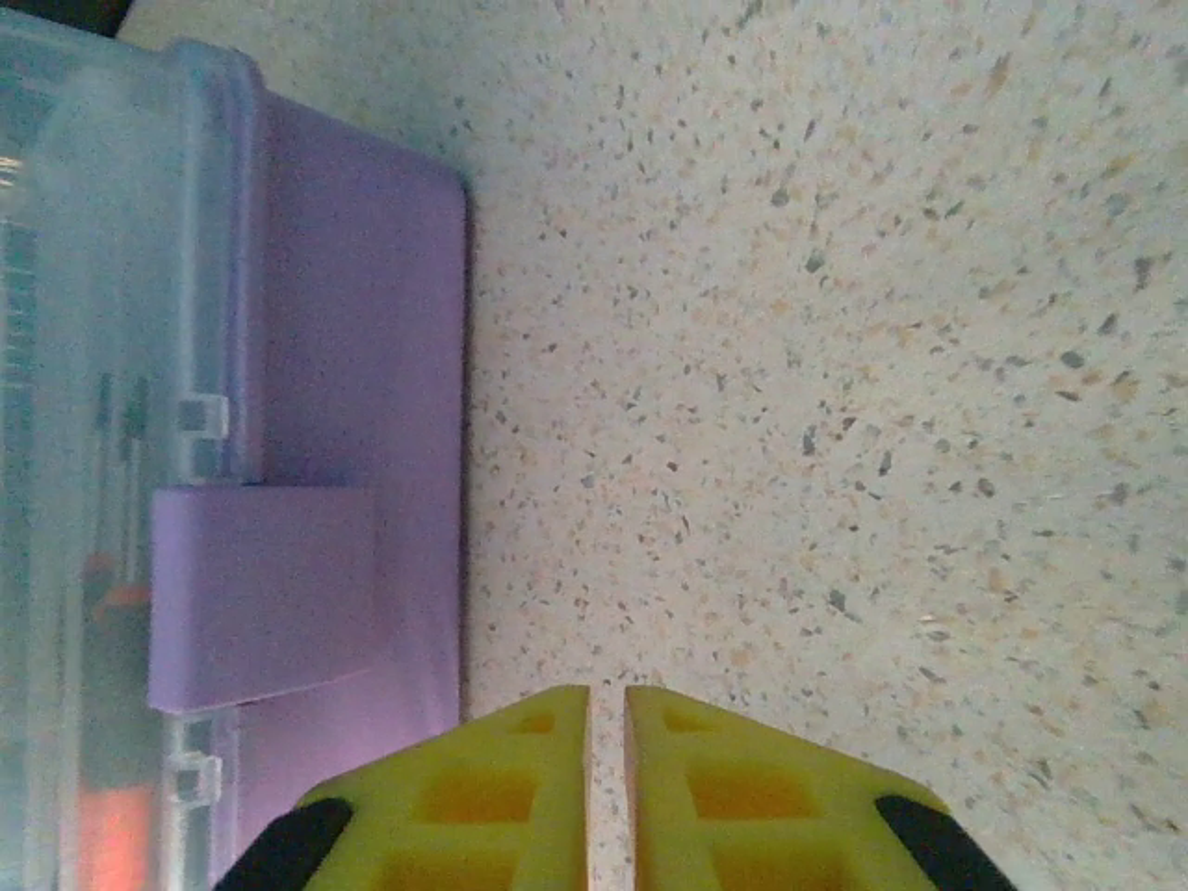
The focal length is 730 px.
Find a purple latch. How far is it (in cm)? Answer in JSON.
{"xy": [260, 596], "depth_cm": 15.2}
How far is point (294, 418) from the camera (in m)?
0.166
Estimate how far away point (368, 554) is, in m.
0.173
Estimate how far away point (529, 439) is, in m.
0.205
